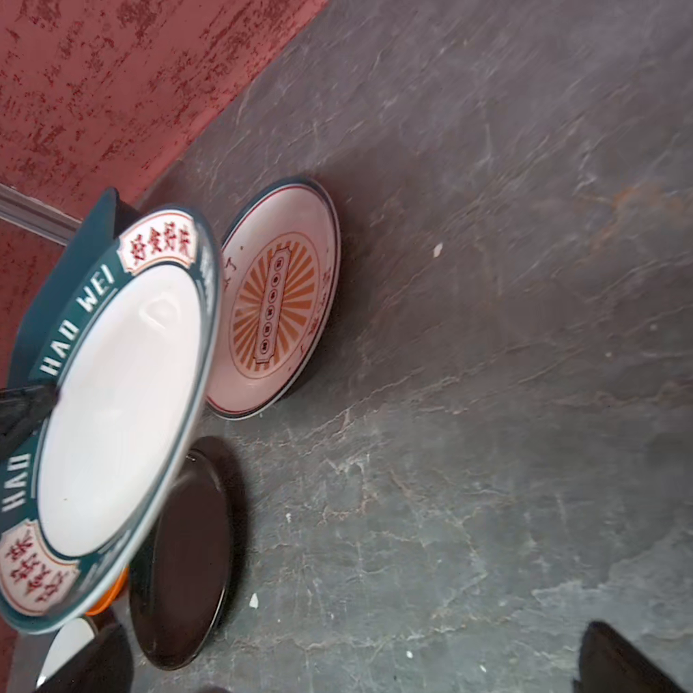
In gripper-forward terms, how far away is the black plate at pixel (179, 570) from the tips? Report lengths in mm. Answer: Approximately 208 millimeters.
sideways offset the black plate at pixel (179, 570) vs gripper
Report lengths in mm. Answer: Roughly 130 millimeters left.
